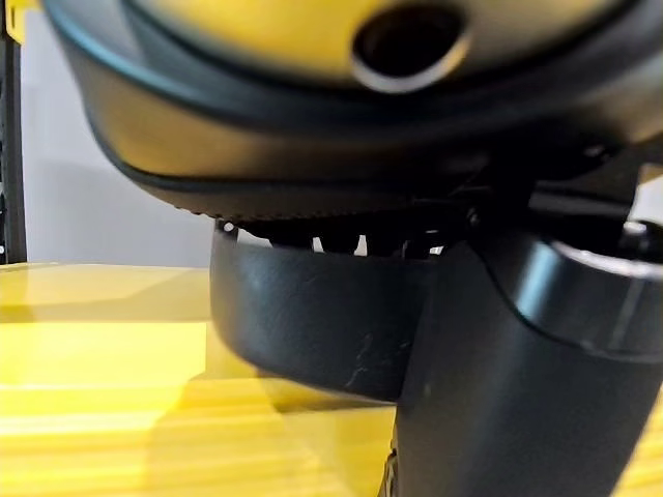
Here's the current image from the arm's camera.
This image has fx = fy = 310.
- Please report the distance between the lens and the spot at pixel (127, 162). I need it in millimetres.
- 63 millimetres.
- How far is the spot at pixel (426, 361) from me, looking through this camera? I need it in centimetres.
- 7.5 centimetres.
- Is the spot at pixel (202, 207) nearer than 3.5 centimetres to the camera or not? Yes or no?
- No.
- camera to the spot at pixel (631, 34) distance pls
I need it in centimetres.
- 3.9 centimetres.
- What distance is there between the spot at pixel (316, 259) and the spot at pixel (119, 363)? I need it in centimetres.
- 9.3 centimetres.
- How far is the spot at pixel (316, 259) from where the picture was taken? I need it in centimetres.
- 7.9 centimetres.
